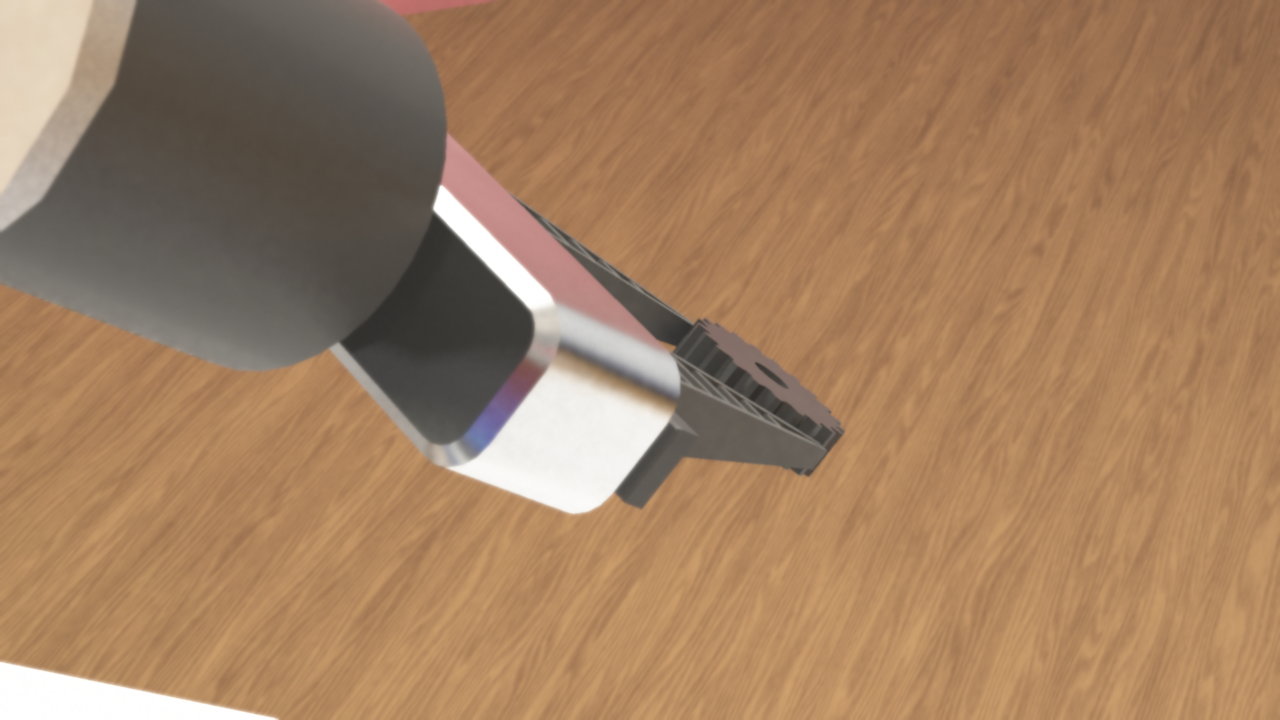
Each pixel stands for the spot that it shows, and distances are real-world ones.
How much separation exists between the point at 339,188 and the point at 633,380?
2.12 inches

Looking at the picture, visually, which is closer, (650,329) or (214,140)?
(214,140)

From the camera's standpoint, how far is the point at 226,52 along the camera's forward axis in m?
0.379

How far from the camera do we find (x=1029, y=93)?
337.8cm

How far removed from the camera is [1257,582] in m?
2.428

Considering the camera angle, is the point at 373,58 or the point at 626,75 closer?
the point at 373,58

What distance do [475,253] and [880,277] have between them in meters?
2.551

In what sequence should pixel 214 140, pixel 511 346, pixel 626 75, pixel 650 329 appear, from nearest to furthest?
pixel 214 140 → pixel 511 346 → pixel 650 329 → pixel 626 75

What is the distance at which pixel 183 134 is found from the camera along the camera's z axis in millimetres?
375

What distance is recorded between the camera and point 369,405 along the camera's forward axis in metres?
2.714

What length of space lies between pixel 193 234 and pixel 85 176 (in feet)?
0.073

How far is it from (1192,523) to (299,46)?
2.199 m

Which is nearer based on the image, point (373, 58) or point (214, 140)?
point (214, 140)

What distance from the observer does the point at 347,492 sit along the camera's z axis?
8.435 feet

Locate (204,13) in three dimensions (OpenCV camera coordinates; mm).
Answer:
(-58, -46, 376)

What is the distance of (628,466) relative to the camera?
0.430m

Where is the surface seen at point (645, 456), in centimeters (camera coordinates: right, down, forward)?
(0.1, 1.5, 43.3)

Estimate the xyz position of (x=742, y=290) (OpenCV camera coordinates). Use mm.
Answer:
(107, -72, 2924)

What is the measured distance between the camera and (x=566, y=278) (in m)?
0.428

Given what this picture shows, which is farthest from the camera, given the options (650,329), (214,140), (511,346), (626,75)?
(626,75)

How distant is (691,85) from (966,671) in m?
1.260

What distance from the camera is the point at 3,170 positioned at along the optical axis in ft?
1.103

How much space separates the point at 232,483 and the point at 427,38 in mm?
1097
